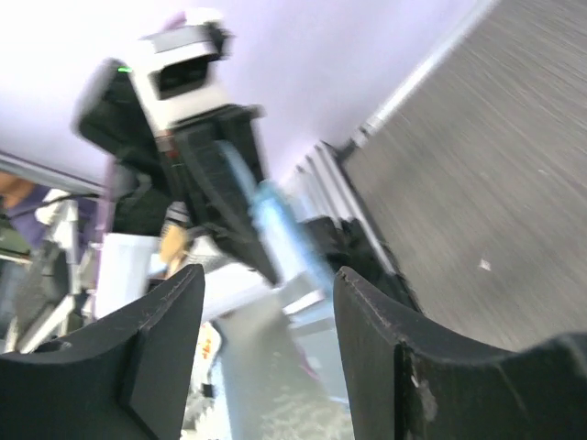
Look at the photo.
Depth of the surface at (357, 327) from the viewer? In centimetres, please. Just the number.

10.8

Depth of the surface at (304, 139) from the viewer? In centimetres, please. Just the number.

81.2

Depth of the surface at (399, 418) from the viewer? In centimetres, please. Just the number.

7.2

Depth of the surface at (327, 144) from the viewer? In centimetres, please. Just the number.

82.7

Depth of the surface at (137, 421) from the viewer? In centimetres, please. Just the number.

7.5

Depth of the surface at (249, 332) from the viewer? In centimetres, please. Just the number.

81.5

